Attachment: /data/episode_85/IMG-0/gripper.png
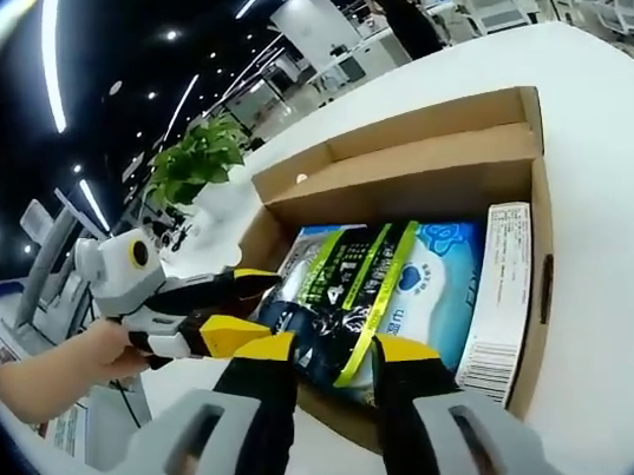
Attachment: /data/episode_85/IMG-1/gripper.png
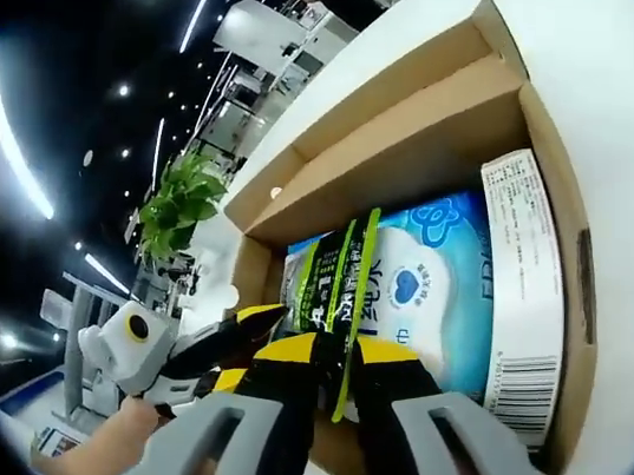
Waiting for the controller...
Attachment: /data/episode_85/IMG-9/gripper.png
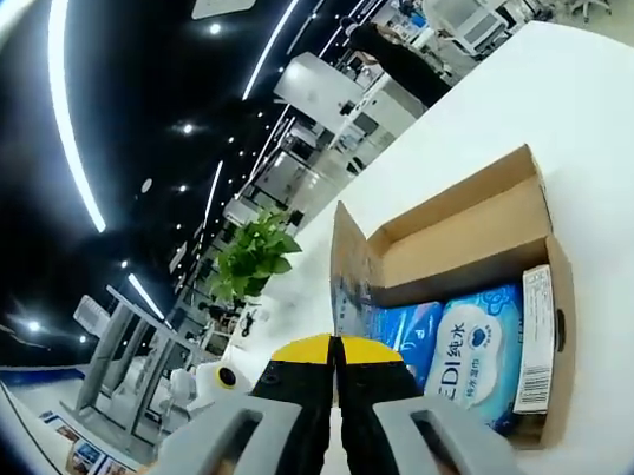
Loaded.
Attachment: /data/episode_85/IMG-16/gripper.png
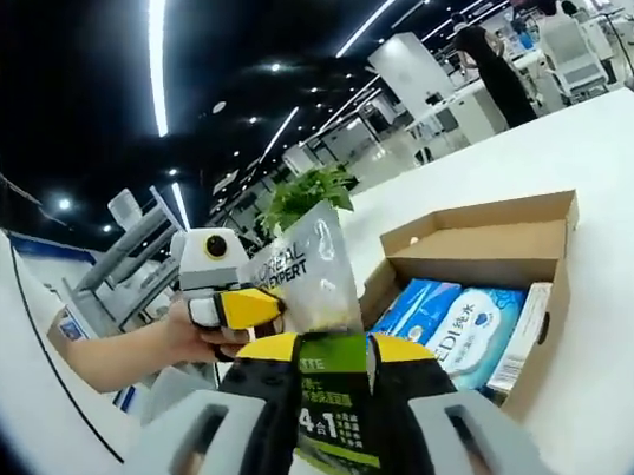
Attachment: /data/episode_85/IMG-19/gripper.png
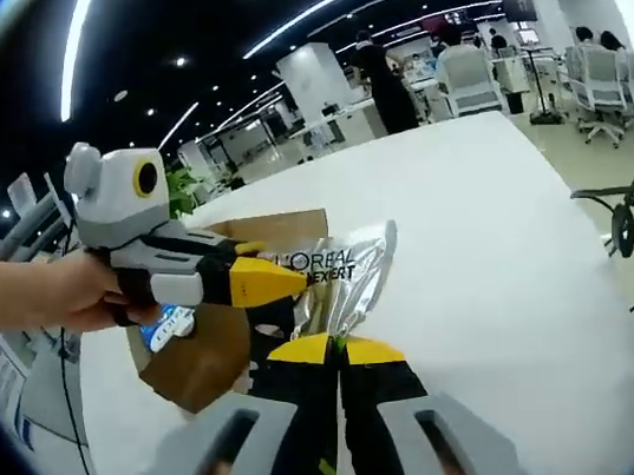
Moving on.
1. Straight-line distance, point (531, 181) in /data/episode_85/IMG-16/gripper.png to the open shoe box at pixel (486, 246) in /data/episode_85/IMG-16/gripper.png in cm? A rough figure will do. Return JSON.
{"result_cm": 27}
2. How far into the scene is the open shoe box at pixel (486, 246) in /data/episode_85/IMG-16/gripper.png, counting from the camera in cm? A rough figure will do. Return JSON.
{"result_cm": 29}
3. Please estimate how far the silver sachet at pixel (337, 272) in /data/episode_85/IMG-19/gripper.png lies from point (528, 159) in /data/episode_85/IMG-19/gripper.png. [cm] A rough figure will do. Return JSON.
{"result_cm": 41}
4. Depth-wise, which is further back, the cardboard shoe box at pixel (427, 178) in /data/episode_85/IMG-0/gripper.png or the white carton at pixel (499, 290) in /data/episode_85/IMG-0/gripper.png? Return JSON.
{"result": "cardboard shoe box"}
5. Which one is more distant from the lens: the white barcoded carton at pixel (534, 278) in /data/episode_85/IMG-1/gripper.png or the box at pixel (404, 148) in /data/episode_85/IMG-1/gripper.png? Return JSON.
{"result": "box"}
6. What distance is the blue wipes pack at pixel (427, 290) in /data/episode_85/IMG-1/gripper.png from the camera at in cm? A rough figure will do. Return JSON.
{"result_cm": 10}
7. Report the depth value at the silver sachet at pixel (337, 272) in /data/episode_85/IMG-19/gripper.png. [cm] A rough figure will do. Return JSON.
{"result_cm": 15}
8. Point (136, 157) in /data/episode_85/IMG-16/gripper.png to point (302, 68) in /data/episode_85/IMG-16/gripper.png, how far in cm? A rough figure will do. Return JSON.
{"result_cm": 303}
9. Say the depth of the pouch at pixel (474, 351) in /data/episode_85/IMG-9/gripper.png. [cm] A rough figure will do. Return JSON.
{"result_cm": 16}
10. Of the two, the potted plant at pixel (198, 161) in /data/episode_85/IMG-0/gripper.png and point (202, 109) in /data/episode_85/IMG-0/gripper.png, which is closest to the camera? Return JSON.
{"result": "potted plant at pixel (198, 161) in /data/episode_85/IMG-0/gripper.png"}
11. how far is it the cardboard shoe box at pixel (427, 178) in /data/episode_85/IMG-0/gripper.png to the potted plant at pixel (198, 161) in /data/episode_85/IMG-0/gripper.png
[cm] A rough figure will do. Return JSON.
{"result_cm": 66}
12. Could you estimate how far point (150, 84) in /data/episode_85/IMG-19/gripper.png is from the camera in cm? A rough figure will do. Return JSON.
{"result_cm": 265}
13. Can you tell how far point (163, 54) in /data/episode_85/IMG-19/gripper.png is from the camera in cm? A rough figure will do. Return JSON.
{"result_cm": 219}
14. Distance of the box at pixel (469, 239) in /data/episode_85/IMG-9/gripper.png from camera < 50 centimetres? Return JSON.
{"result": true}
